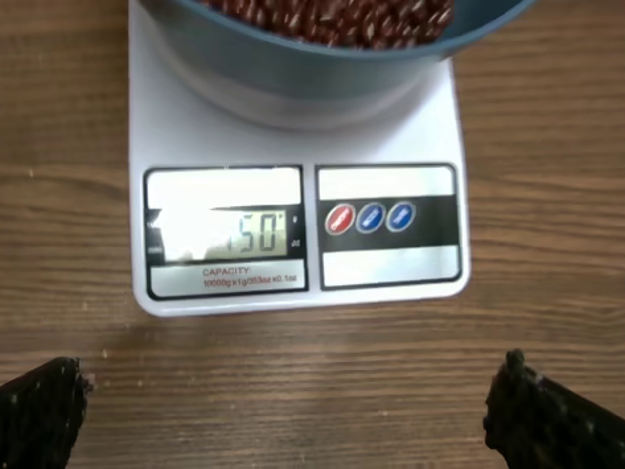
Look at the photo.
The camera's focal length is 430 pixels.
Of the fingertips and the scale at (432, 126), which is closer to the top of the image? the scale at (432, 126)
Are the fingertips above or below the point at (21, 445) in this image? above
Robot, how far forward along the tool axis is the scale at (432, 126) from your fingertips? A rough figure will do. around 14 cm
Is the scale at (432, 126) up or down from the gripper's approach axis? up
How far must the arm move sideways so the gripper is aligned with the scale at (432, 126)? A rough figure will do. right by 7 cm
